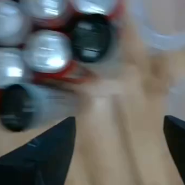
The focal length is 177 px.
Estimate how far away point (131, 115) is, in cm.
33.4
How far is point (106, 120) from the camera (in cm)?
34.0
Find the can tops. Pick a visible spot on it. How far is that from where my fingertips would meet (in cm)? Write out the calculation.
Where the fingertips would meet: at (125, 126), depth ≈ 10.9 cm
Can tops: at (46, 50), depth ≈ 22.6 cm
Forward = object depth − fingertip depth = 22.6 − 10.9 = 11.7 cm
Right of the fingertips ≈ -9.0 cm
Down from the fingertips ≈ -7.8 cm
Total distance = √(forward² + right² + down²) = √(11.7² + (-9.0)² + (-7.8)²) = 16.7 cm
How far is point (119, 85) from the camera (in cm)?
33.7
